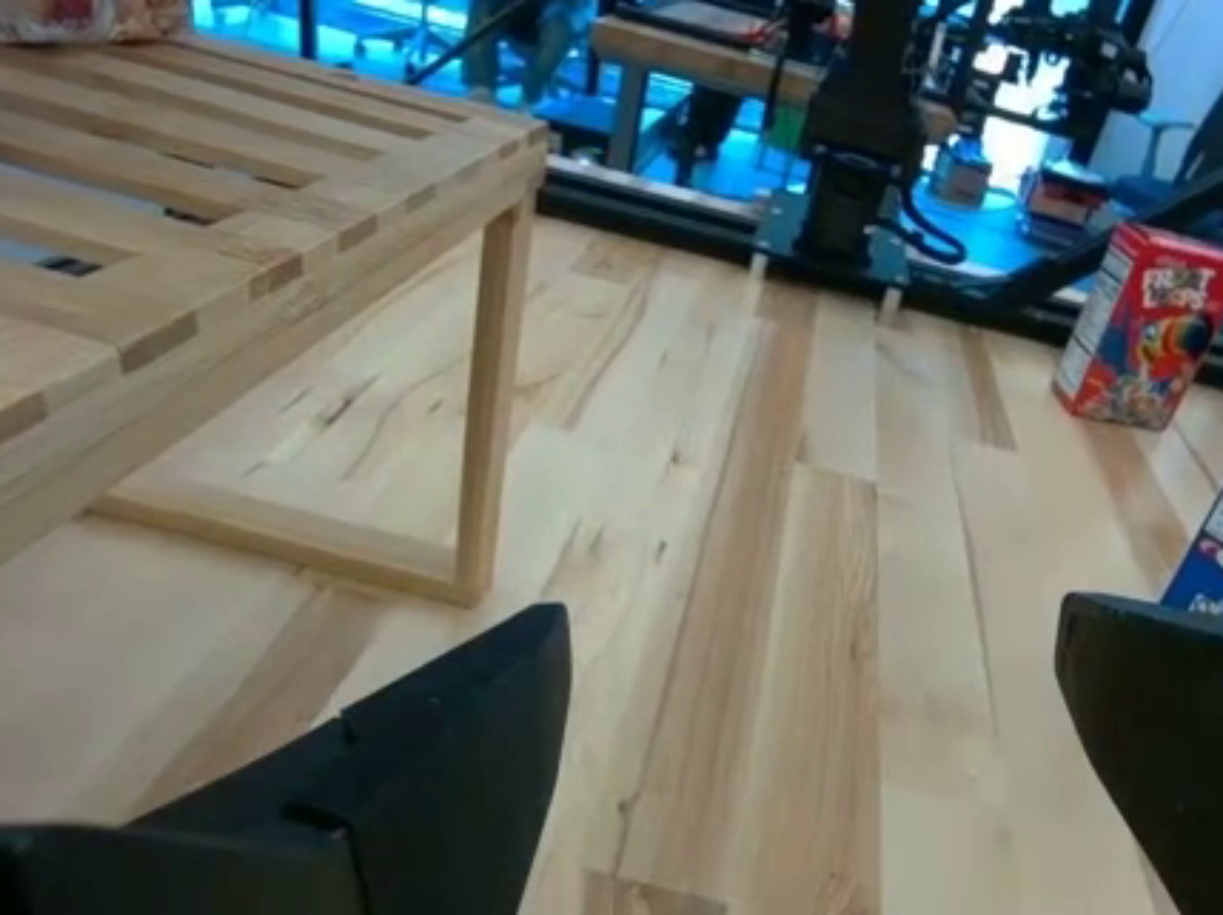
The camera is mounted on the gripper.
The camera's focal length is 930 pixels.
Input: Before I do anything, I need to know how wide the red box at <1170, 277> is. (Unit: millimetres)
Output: About 86 millimetres.
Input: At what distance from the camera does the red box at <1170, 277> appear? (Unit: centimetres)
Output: Roughly 59.2 centimetres from the viewpoint.
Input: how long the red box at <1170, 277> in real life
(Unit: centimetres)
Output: Approximately 12.7 centimetres.
